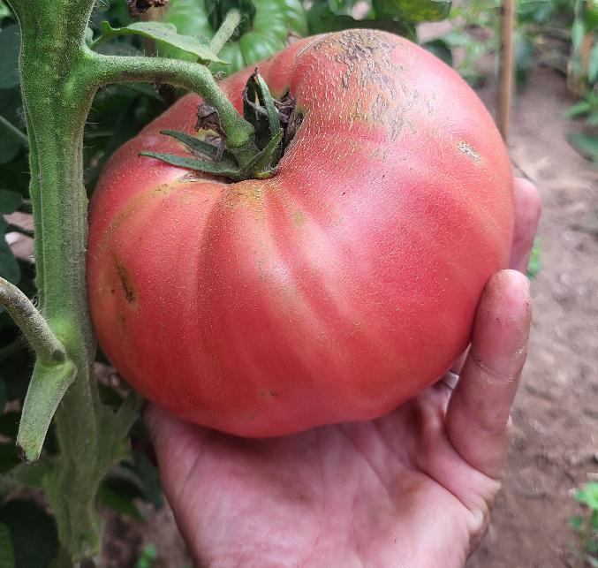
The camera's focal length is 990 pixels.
Does the large pink tomato at (x=306, y=246) measure less than 30 centimetres from side to side?
a: No
b: Yes
Answer:
b: Yes
What distance is the green calyx from the camera at?
a: 66.9 centimetres
b: 141.5 centimetres
c: 31.6 centimetres
Answer:
c: 31.6 centimetres
Please work out how wide the plant branch at (x=176, y=79) is. In cm, please.
Answer:
0.8 centimetres
